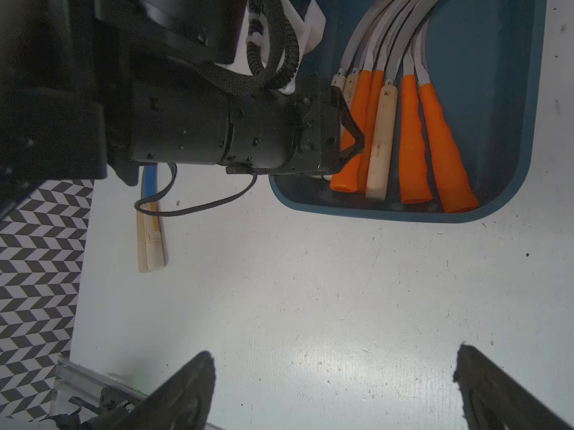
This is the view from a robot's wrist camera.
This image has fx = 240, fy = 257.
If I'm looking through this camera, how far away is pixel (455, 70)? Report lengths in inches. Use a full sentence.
Pixel (455, 70) is at a depth of 9.9 in.
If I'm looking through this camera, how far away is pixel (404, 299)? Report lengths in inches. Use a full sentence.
Pixel (404, 299) is at a depth of 10.1 in.
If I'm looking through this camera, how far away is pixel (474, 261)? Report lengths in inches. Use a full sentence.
Pixel (474, 261) is at a depth of 9.0 in.
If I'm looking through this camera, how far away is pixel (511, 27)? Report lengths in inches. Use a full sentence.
Pixel (511, 27) is at a depth of 8.8 in.
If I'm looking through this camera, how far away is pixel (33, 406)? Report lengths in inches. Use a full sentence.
Pixel (33, 406) is at a depth of 23.3 in.
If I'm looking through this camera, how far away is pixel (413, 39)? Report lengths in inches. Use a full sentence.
Pixel (413, 39) is at a depth of 10.9 in.
